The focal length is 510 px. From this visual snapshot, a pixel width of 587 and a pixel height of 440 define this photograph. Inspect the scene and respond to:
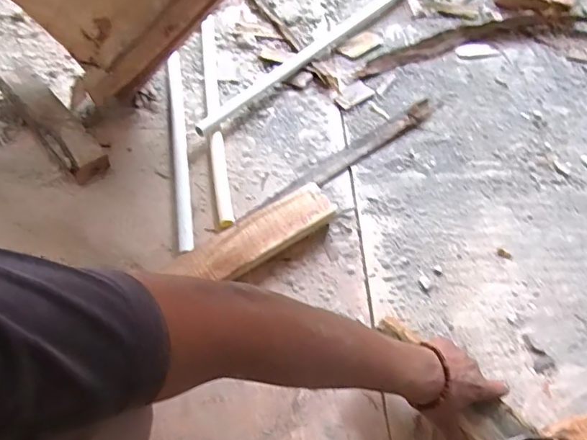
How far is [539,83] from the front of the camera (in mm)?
987

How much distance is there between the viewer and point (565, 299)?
0.741 m

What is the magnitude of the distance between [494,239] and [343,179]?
0.247m

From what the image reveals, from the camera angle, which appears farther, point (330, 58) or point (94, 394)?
point (330, 58)

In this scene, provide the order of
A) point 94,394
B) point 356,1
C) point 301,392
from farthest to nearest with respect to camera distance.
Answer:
1. point 356,1
2. point 301,392
3. point 94,394

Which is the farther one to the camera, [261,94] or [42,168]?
[261,94]

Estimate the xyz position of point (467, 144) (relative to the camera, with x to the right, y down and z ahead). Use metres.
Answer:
(0.298, -0.130, 0.882)

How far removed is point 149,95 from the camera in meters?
0.859

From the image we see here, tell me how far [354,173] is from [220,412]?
41.7 centimetres

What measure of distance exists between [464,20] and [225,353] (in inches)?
38.18

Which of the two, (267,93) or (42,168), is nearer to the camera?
(42,168)

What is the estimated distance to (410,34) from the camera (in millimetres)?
1026

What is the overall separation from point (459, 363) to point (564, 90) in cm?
68.0

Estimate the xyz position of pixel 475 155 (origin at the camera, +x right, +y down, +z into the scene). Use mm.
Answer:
(309, -109, 871)

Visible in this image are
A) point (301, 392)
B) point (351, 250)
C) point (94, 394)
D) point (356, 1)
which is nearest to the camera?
point (94, 394)

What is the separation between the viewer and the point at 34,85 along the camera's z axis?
0.814 meters

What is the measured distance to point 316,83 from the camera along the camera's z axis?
36.03 inches

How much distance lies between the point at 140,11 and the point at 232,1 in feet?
1.264

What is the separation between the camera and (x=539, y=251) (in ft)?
2.545

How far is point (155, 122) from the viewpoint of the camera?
840mm

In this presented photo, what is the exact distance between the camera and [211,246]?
682 mm

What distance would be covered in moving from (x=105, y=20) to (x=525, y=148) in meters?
0.715

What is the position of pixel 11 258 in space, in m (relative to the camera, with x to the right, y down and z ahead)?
(-0.128, 0.018, 0.228)
